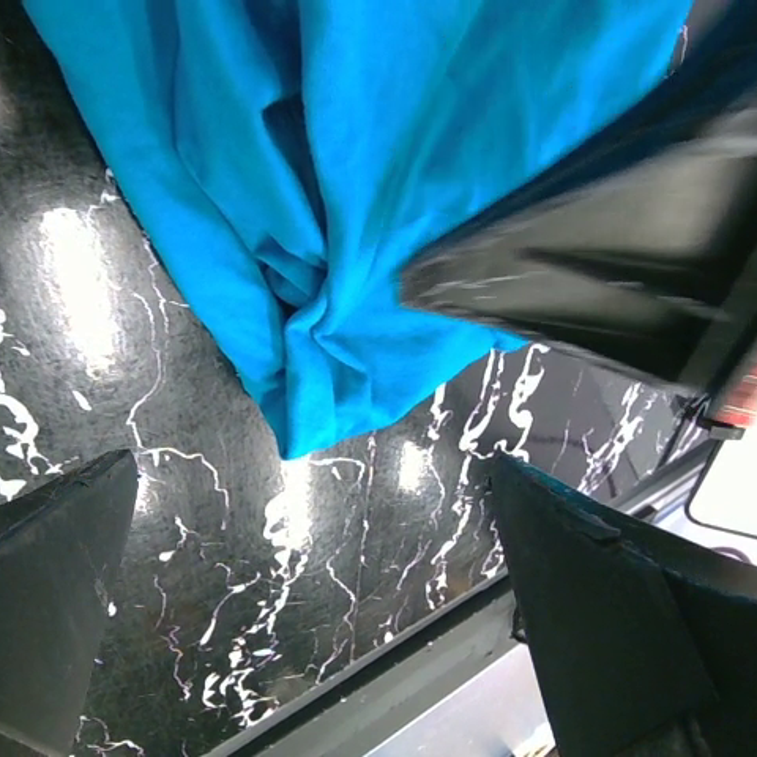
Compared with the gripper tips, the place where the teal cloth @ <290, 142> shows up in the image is higher.
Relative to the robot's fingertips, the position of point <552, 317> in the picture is higher.
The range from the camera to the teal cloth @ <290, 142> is 6 in.
